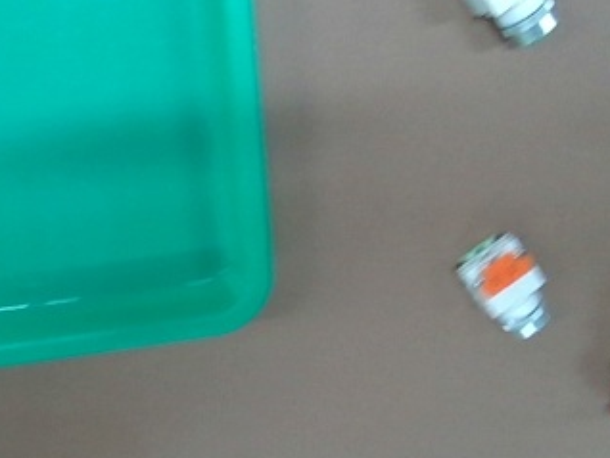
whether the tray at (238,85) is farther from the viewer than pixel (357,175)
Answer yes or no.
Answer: No.
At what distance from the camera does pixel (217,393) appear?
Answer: 490 millimetres.
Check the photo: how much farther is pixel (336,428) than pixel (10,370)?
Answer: 71 millimetres.
